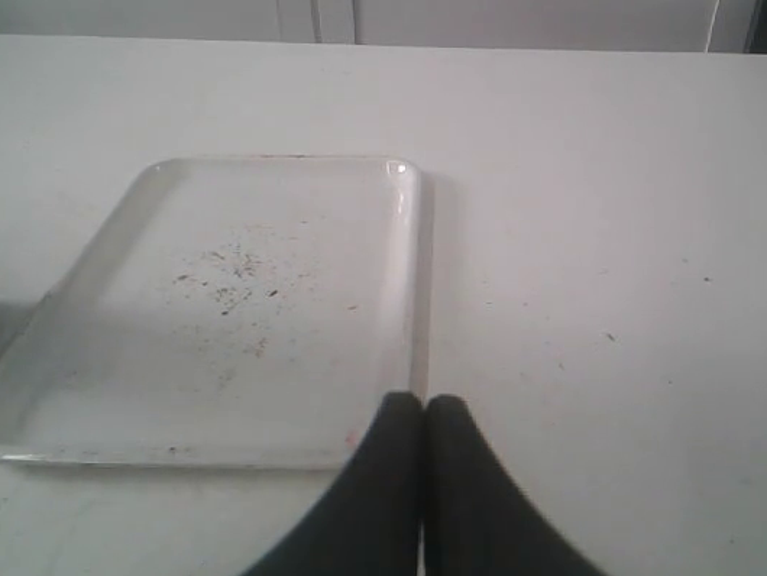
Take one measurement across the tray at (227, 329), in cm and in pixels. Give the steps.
Actual size: about 19.7 cm
Edge pixels: (37, 308), (411, 314)
Size in pixels = sqrt((411 - 37)^2 + (314 - 308)^2) = 374 px
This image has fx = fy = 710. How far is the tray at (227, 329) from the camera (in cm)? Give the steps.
Distance from the camera = focal length * actual size / size in pixels = 710 * 19.7 / 374 = 37.4 cm
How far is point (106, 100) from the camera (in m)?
0.614
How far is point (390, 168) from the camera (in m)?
0.499
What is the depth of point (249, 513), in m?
0.288
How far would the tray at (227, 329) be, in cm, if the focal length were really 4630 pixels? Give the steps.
Distance from the camera = focal length * actual size / size in pixels = 4630 * 19.7 / 374 = 243.9 cm
